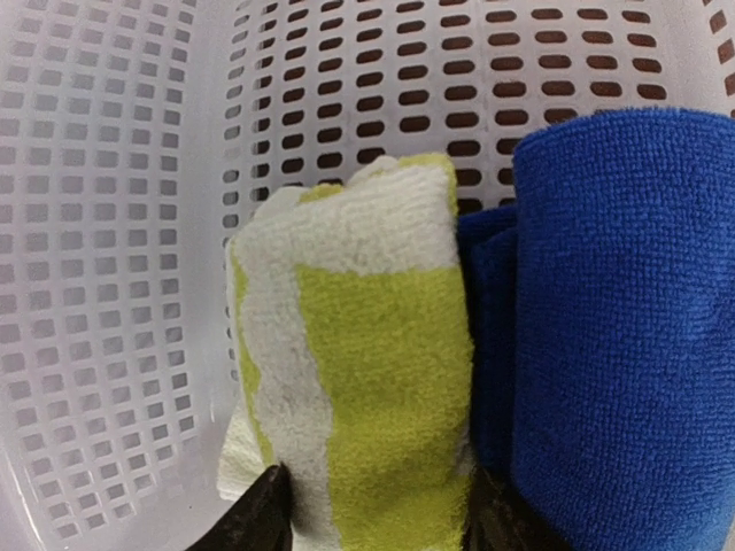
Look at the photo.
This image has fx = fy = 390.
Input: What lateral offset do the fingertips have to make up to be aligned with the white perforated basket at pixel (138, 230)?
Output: left: 3.8 inches
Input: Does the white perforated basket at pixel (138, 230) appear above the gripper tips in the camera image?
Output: yes
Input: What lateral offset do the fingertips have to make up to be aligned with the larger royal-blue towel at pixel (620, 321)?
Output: right: 1.5 inches
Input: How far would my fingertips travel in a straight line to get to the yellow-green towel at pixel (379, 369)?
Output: 1.5 inches
